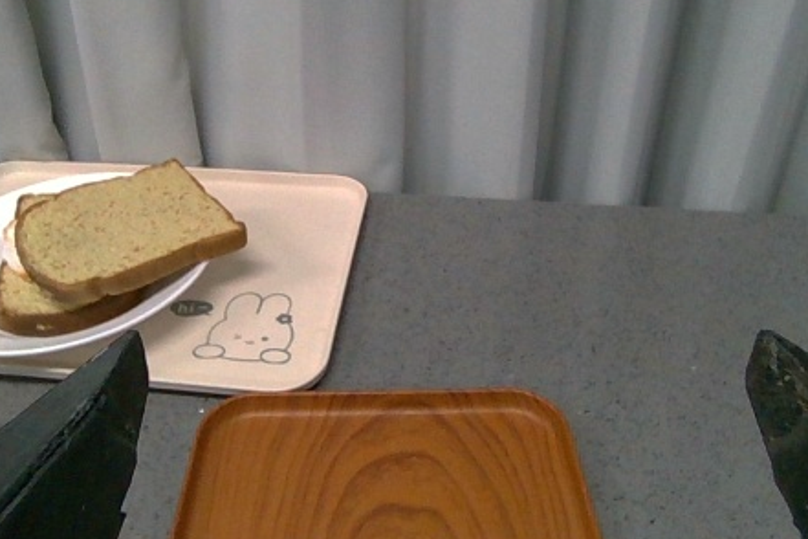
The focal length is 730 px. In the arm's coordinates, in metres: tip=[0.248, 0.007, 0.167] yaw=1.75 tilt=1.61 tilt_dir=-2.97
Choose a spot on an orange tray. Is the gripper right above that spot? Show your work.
Orange tray: at (435, 501)
Going straight down, the gripper lands: below the picture
Gap right in the picture ≈ 0.018 m
Gap up in the picture ≈ 0.198 m
Picture right, in the arm's axes = (cos(yaw), sin(yaw)) = (cos(1.75), sin(1.75)) = (-0.178, 0.984)
Picture up, in the arm's axes = (-sin(yaw), cos(yaw)) = (-0.984, -0.178)
Move = gap right × picture right + gap up × picture up = 0.018 × (-0.178, 0.984) + 0.198 × (-0.984, -0.178) = (-0.198, -0.018) m
Target = tip + move = (0.248, 0.007) + (-0.198, -0.018) = (0.050, -0.011) m
Distance to move = √((-0.198)² + (-0.018)²) = 0.199 m
Lined up (within 0.02 m)? 0.199 ≥ 0.02, so no
